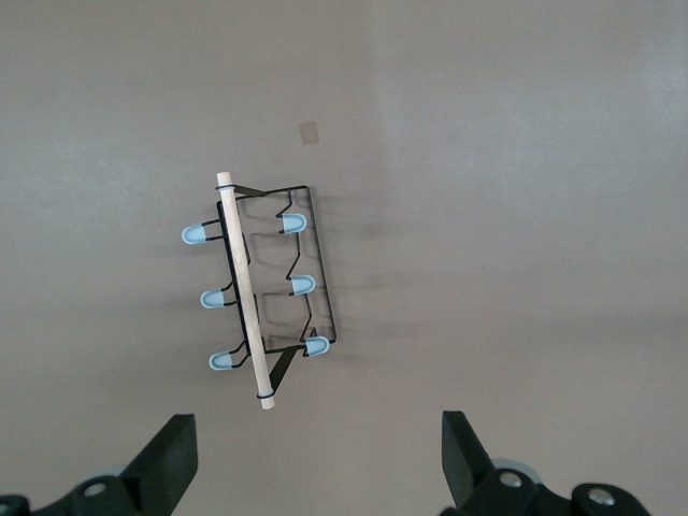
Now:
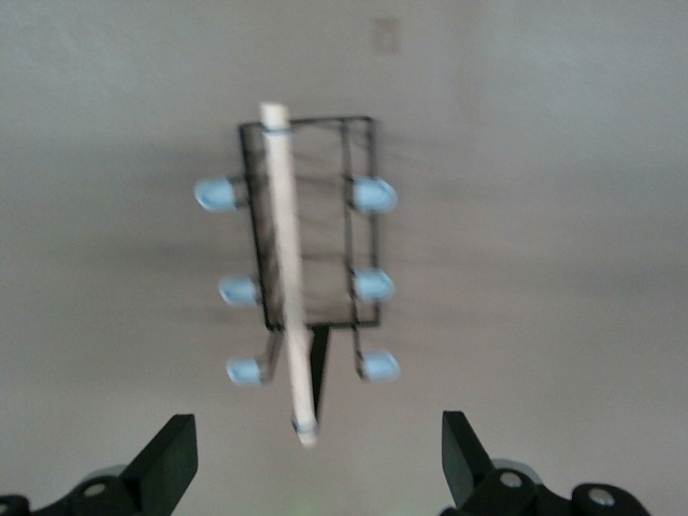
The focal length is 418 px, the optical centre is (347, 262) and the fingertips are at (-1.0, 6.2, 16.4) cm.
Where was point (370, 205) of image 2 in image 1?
[291, 229]
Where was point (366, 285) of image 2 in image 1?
[296, 284]
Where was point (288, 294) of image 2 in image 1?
[241, 289]
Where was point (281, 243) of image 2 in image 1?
[234, 256]
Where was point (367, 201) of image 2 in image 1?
[289, 226]
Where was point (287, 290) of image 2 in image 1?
[240, 287]
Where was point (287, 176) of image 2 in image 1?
[233, 212]
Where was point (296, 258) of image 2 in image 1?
[244, 264]
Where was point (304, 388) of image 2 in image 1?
[260, 360]
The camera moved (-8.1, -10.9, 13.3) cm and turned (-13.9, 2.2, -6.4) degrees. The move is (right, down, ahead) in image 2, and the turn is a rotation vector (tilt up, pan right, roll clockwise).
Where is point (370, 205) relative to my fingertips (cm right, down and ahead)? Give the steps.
Same point in image 1: (291, 229)
Lens distortion: small
Without the rotation = (291, 229) rotated by (13.9, -2.2, 6.4) degrees = (281, 115)
Parallax in y = 115 − 205 = -90 px
Pixels from centre = 115 − 262 = -147 px
Depth = (focal length × move down − pixels from centre × move ahead) ÷ parallax = (418 × (-10.9) − (-147) × 13.3) ÷ (-90) = (-4556.2 − (-1955.1)) ÷ (-90) = -2601.1 ÷ (-90) = 28.9 cm
Right of the camera = (x − centre x) × depth ÷ focal length = (370 − 347) × 28.9 ÷ 418 = 1.6 cm
Down from the camera = (y − centre y) × depth ÷ focal length = (205 − 262) × 28.9 ÷ 418 = -3.9 cm
Offset = (right, down, depth) − fingertips = (1.6, -3.9, 28.9) − (-1.0, 6.2, 16.4) = (2.6, -10.1, 12.5) cm
Between the fingers? no
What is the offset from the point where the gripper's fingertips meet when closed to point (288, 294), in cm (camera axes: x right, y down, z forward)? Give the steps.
Same point in image 1: (241, 289)
Lens distortion: small
Without the rotation = (241, 289) rotated by (13.9, -2.2, 6.4) degrees = (225, 173)
Parallax in y = 173 − 294 = -121 px
Pixels from centre = 173 − 262 = -89 px
Depth = (focal length × move down − pixels from centre × move ahead) ÷ parallax = (418 × (-10.9) − (-89) × 13.3) ÷ (-121) = (-4556.2 − (-1183.7)) ÷ (-121) = -3372.5 ÷ (-121) = 27.9 cm
Right of the camera = (x − centre x) × depth ÷ focal length = (288 − 347) × 27.9 ÷ 418 = -3.9 cm
Down from the camera = (y − centre y) × depth ÷ focal length = (294 − 262) × 27.9 ÷ 418 = 2.1 cm
Offset = (right, down, depth) − fingertips = (-3.9, 2.1, 27.9) − (-1.0, 6.2, 16.4) = (-2.9, -4.1, 11.5) cm
Between the fingers? no
